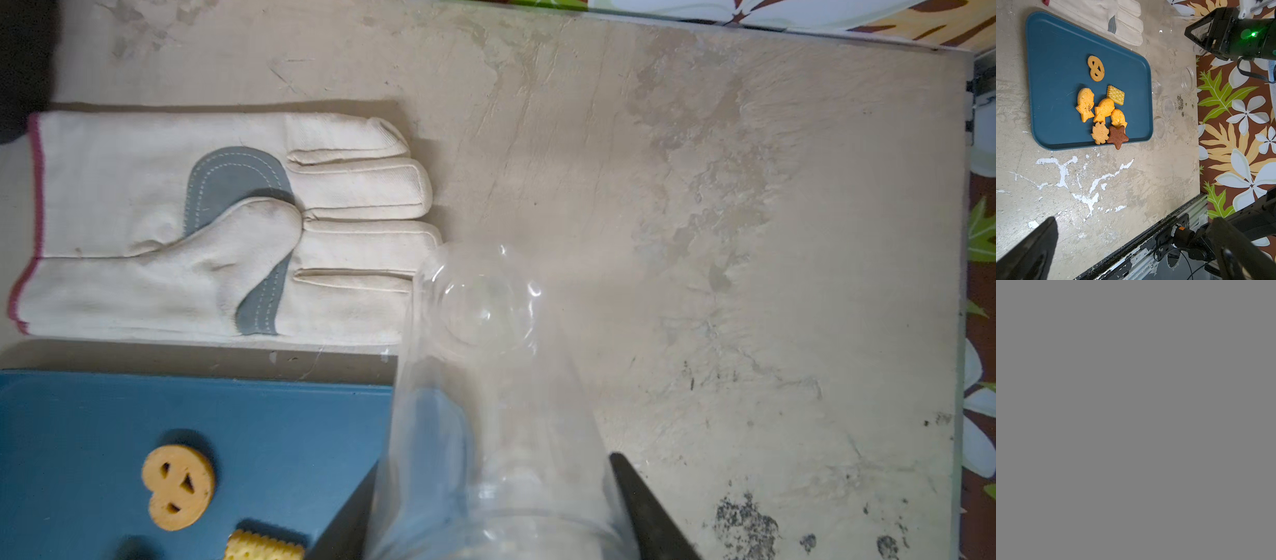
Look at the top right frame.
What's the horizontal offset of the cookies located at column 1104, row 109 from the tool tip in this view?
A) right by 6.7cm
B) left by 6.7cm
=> B
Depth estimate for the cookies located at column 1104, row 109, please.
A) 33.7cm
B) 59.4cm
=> A
